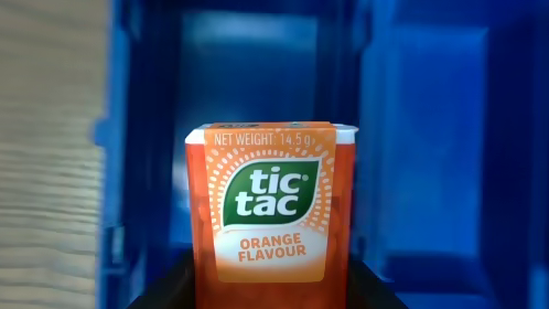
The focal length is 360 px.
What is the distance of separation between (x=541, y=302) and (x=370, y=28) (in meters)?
0.16

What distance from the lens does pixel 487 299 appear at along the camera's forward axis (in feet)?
0.64

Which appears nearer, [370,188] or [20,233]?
[370,188]

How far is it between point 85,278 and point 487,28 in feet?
0.92

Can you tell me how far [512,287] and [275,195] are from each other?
178mm

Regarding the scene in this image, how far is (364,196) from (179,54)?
135 millimetres

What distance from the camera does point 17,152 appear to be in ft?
0.67

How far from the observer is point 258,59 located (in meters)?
0.21

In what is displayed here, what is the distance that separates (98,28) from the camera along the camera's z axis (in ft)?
0.68

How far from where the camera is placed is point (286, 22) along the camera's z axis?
8.44 inches

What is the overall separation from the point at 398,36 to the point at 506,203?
0.11 metres

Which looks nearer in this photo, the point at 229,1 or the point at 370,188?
the point at 370,188

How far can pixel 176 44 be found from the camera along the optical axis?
0.20 metres

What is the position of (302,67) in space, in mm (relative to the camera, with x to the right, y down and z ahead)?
(17, -52, 215)

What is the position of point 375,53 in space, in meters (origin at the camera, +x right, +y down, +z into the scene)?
(0.038, -0.038, 0.136)

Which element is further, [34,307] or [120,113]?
[34,307]

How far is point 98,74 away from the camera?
207 millimetres

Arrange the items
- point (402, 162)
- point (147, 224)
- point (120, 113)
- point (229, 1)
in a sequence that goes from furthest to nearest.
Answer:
1. point (402, 162)
2. point (229, 1)
3. point (147, 224)
4. point (120, 113)

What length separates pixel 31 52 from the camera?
0.20 metres

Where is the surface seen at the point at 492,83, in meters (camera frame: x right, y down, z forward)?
(0.128, -0.042, 0.211)

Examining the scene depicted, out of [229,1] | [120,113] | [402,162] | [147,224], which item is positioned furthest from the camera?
[402,162]

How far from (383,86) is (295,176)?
7.7 cm

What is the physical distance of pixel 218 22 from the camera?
0.21 metres
